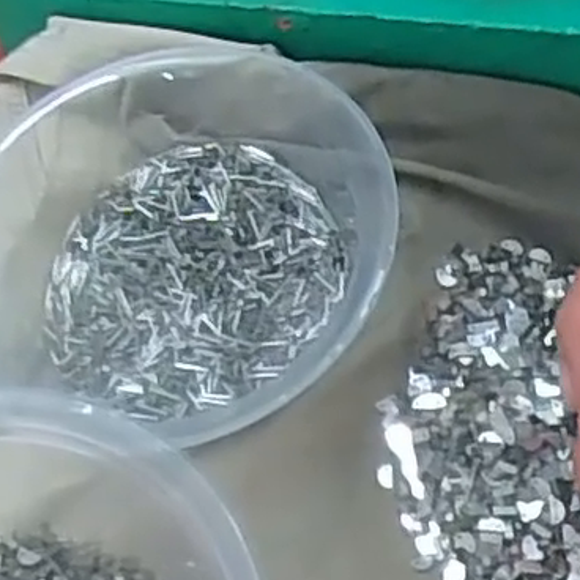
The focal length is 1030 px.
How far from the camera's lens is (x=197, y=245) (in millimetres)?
308

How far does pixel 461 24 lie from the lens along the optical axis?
304 millimetres

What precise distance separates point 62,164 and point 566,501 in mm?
187

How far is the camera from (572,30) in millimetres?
296

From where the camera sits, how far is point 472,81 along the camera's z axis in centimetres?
30.5

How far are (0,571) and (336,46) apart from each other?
181 mm

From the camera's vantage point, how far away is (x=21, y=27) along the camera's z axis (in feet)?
1.147

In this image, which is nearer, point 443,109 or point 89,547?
point 89,547

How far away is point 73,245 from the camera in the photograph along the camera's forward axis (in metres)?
0.316

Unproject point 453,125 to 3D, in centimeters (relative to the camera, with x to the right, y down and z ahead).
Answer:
(4.9, -4.9, 30.4)

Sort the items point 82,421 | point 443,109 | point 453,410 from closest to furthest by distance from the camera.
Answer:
point 82,421
point 453,410
point 443,109

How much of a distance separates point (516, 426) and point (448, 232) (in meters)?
0.066

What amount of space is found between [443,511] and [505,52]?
5.48 inches

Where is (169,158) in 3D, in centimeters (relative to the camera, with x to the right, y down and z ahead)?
(-3.7, -4.1, 32.0)

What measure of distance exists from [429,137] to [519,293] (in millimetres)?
56

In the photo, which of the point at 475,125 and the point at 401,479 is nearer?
the point at 401,479

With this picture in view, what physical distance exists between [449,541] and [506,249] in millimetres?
89

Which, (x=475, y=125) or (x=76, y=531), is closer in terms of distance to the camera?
(x=76, y=531)

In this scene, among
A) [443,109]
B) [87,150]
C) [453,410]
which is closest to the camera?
[453,410]

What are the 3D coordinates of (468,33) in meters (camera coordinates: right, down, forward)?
(0.054, -0.077, 0.305)

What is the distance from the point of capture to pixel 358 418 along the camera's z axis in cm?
28.1

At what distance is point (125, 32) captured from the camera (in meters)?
0.332

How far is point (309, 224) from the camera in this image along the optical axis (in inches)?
11.94
